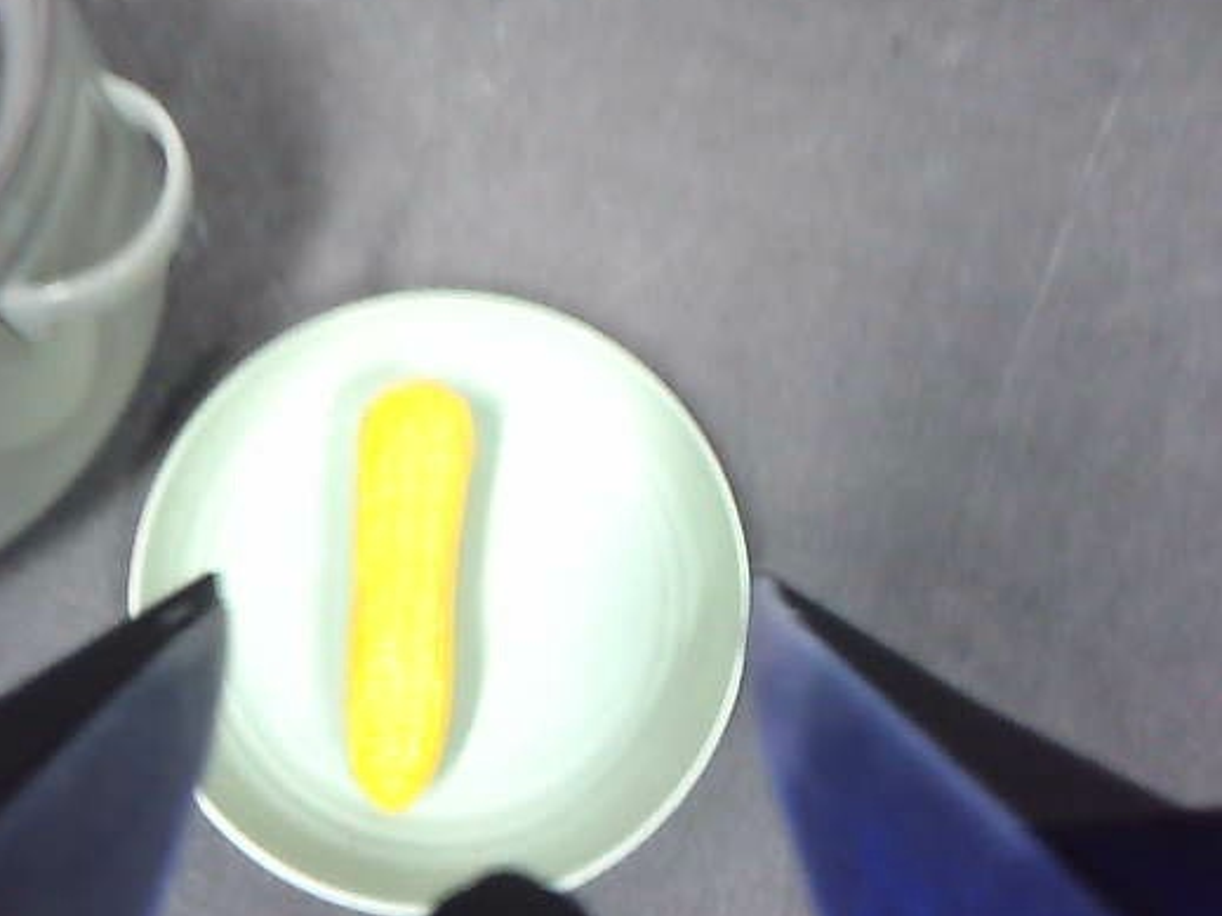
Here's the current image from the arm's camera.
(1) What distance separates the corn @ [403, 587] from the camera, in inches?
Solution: About 12.9 in.
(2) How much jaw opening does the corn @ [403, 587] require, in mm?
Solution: About 34 mm.
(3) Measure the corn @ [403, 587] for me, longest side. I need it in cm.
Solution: About 13.5 cm.
